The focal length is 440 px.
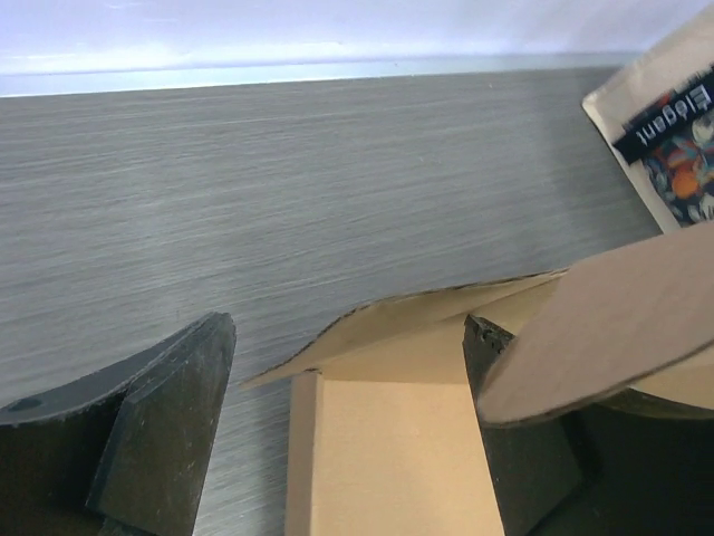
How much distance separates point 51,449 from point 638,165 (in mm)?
629

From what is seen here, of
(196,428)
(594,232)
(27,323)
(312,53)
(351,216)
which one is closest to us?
(196,428)

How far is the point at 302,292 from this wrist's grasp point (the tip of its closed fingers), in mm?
228

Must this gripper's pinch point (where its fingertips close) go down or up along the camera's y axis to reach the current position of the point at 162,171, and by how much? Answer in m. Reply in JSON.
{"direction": "up", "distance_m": 0.102}

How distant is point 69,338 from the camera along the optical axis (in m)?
0.31

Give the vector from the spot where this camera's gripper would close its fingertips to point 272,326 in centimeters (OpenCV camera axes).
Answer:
(-6.6, 2.7, 20.7)

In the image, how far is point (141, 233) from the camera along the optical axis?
1.144 feet

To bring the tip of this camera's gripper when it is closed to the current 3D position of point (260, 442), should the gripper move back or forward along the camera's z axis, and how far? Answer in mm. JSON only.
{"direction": "forward", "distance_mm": 175}

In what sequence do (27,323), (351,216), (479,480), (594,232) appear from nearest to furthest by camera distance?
(27,323)
(479,480)
(351,216)
(594,232)

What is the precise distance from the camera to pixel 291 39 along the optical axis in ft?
1.43

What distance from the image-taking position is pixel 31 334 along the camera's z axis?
0.30 meters

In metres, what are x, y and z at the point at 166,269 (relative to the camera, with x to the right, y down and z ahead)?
(-0.151, -0.001, 0.346)

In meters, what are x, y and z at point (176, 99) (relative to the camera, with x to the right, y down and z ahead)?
(-0.165, -0.155, 0.396)

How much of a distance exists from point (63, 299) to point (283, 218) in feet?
0.59

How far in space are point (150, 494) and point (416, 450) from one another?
296 millimetres

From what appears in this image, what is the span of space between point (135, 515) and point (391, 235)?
35.3 centimetres

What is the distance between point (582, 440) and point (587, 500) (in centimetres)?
1.0

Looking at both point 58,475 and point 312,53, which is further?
point 312,53

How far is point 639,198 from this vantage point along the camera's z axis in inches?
21.30

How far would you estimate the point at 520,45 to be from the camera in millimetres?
561

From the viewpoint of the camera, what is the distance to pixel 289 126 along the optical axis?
423 mm

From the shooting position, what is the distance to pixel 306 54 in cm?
45.3

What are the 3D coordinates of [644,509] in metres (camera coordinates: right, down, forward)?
(0.041, 0.034, 0.062)

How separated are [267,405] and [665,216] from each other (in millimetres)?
507

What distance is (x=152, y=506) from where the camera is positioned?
0.09 meters

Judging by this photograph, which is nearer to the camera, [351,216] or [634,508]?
[634,508]
